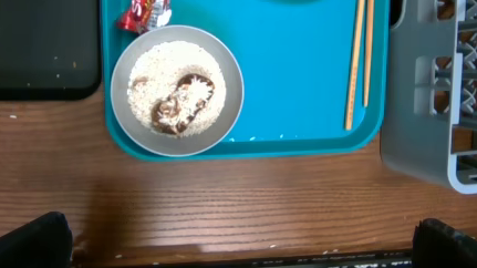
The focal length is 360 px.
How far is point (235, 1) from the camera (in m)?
0.377
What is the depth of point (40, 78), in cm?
34.2
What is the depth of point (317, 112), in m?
0.408
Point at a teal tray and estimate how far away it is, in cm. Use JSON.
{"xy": [290, 44], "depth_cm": 39.4}
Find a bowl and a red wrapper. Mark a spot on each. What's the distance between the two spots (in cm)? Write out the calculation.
Bowl: at (167, 146), depth ≈ 33.8 cm
Red wrapper: at (147, 16), depth ≈ 32.5 cm
Offset in the image plane ≈ 12.1 cm
Depth offset = 33.8 - 32.5 = 1.3 cm
Total distance = sqrt(offset in the image plane^2 + depth offset^2) = sqrt(12.1^2 + 1.3^2) = 12.2 cm
